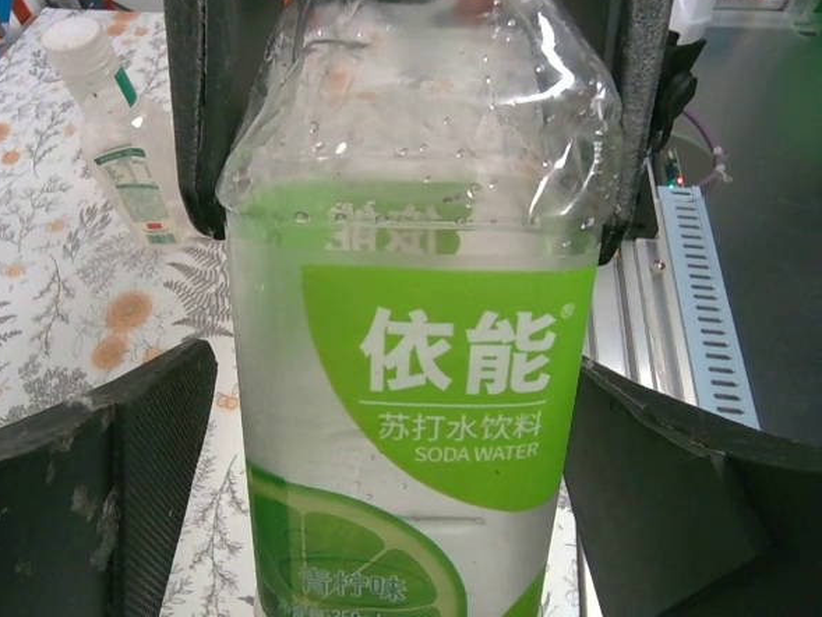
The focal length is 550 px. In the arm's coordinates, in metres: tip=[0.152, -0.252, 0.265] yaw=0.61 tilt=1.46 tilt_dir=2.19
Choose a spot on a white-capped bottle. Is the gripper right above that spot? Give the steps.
White-capped bottle: pixel (117, 136)
Going straight down, the gripper lands at: (374, 352)
Gap right in the picture ~ -0.203 m
Gap up in the picture ~ 0.248 m
Picture right, in the arm's axes = (cos(yaw), sin(yaw)) = (cos(0.61), sin(0.61)) = (0.820, 0.573)
Picture up, in the arm's axes = (-sin(yaw), cos(yaw)) = (-0.573, 0.820)
Move = gap right * picture right + gap up * picture up = -0.203 * (0.820, 0.573) + 0.248 * (-0.573, 0.820) = (-0.309, 0.087) m
Target = tip + move = (0.152, -0.252) + (-0.309, 0.087) = (-0.157, -0.165) m
Distance to move = sqrt((-0.309)**2 + 0.087**2) = 0.321 m
Lined up (within 0.02 m)? 0.321 >= 0.02, so no
